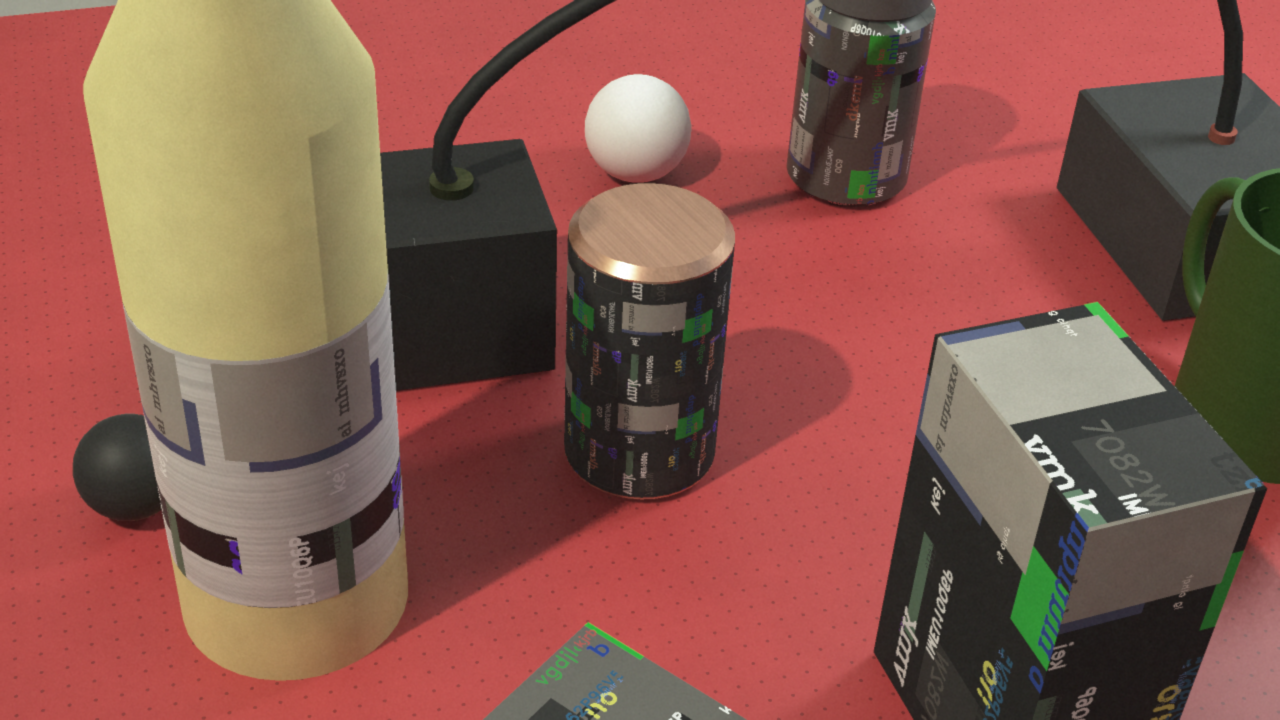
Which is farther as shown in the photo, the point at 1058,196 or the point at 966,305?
the point at 1058,196

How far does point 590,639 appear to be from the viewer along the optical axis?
634 mm

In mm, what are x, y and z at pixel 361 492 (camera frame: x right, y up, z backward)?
(-98, -47, -596)

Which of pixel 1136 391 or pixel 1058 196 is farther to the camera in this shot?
pixel 1058 196

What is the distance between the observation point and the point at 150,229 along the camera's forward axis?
0.511 metres

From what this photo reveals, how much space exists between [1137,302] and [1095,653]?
35.2cm

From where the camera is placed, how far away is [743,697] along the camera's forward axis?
63.8 centimetres

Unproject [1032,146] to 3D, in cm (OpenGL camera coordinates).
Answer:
(22.2, 12.1, -95.4)

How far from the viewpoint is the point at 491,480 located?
0.724 metres

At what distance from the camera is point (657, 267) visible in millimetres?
642

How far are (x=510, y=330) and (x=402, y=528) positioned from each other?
142mm

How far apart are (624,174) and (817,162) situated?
0.101 m

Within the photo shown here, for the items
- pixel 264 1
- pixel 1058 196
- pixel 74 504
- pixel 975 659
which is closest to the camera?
pixel 264 1

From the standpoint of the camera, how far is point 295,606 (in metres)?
0.611

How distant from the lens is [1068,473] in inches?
19.92

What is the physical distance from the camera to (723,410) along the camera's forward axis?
76.6 cm

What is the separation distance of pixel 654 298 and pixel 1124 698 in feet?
0.734
